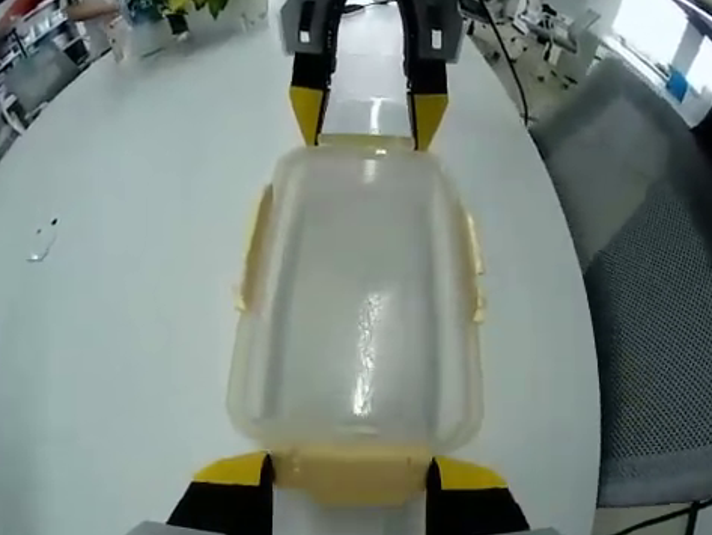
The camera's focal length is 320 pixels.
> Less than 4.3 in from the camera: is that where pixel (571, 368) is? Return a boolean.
False
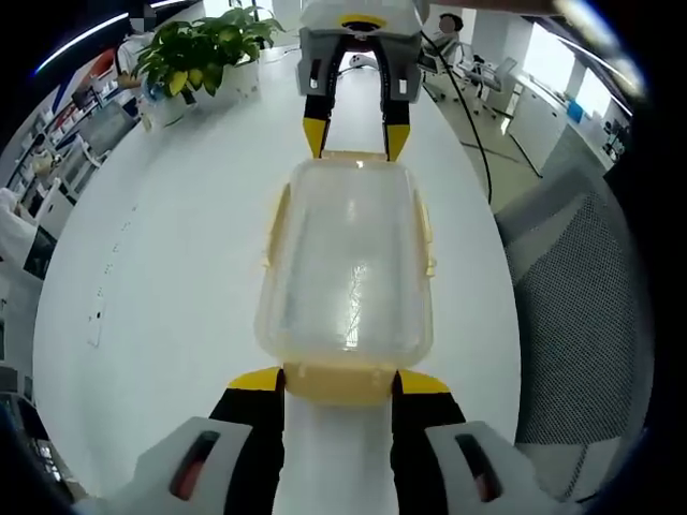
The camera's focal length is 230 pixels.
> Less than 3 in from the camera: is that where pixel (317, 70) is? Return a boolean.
False
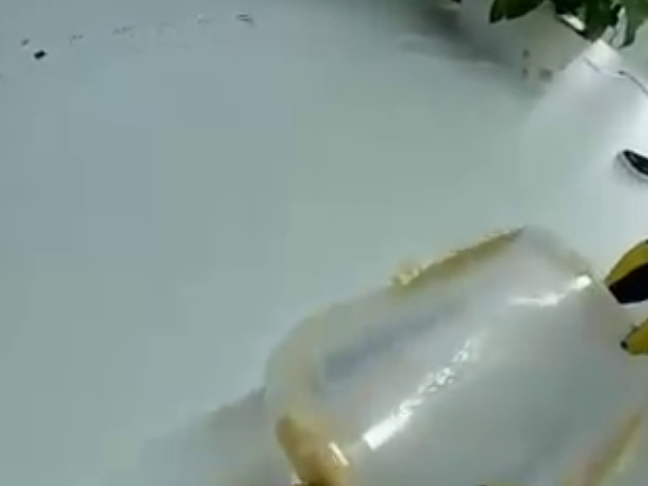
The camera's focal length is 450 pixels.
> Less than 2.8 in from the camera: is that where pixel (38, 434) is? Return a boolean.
False
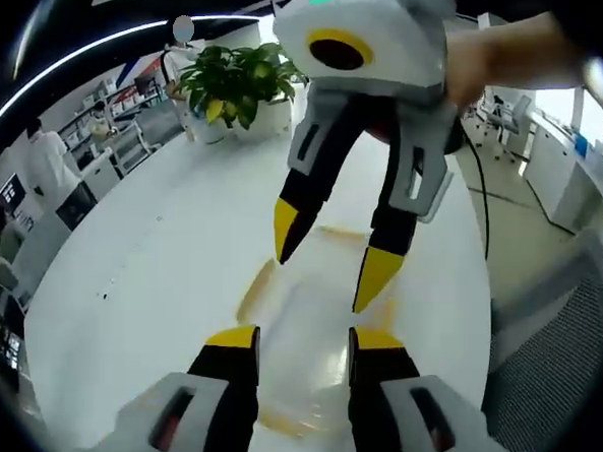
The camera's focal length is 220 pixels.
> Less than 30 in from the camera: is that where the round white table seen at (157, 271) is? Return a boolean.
True
